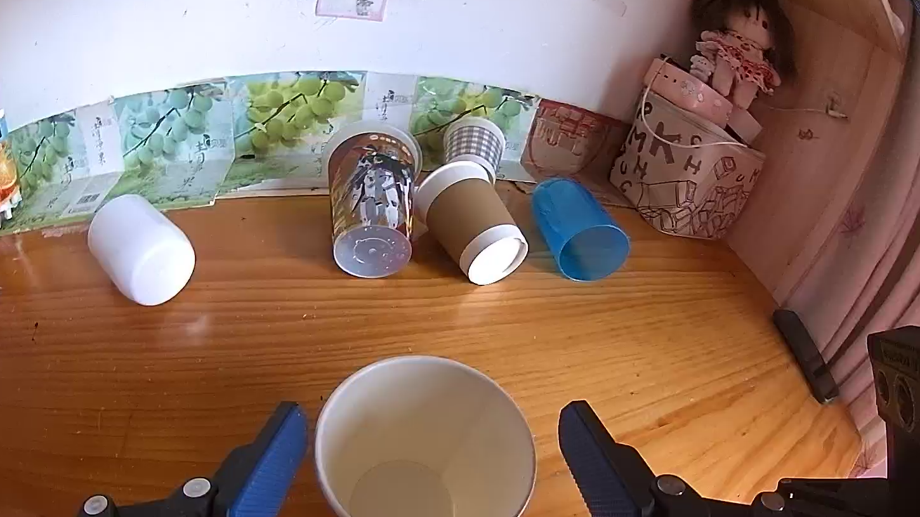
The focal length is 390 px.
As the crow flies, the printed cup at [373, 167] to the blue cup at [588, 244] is 0.21 m.
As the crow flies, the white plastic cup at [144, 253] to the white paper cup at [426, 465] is 0.21 m.
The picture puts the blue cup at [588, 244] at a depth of 0.34 m.
